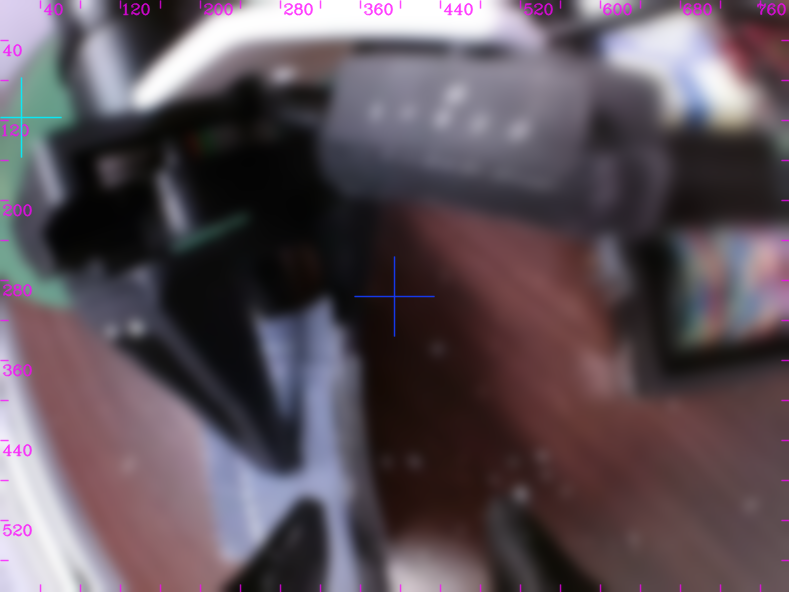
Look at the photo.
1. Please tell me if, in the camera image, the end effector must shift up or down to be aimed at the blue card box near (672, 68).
up
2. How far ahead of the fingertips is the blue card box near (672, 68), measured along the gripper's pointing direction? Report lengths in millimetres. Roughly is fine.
roughly 97 mm
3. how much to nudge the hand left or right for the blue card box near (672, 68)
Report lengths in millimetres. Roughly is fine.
right by 113 mm
